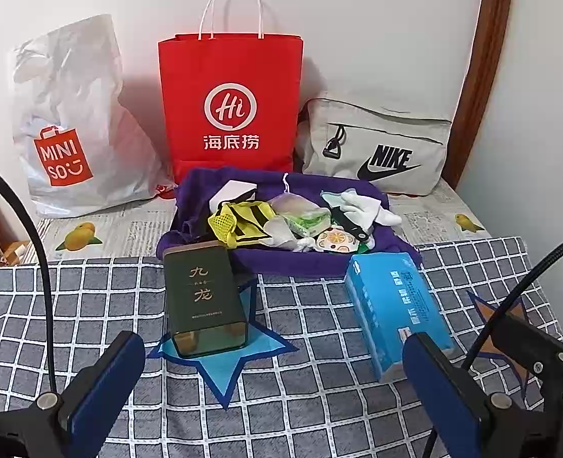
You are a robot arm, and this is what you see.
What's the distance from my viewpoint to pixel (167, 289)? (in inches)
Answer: 13 in
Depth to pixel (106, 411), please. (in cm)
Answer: 7 cm
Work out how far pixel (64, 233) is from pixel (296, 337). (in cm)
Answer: 41 cm
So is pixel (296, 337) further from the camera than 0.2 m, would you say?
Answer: yes
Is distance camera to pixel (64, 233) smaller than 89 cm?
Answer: yes
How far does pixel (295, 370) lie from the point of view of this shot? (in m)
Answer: 0.32 m
